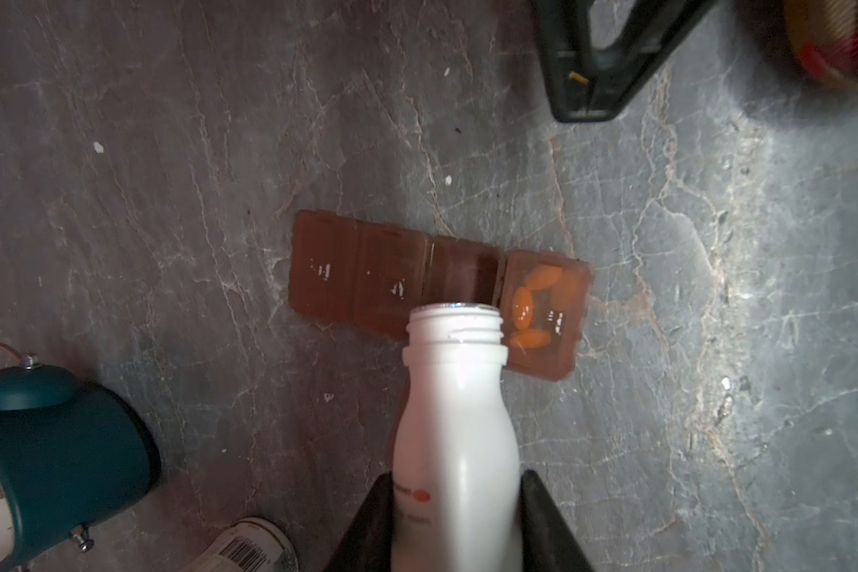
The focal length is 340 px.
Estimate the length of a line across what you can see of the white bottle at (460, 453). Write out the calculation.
Actual size ≈ 3.1 cm
Endpoints: (393, 453), (518, 453)
Apparent size = 518 - 393 = 125 px
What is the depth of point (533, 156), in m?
0.130
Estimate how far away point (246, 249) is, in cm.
17.1
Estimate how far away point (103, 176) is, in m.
0.189
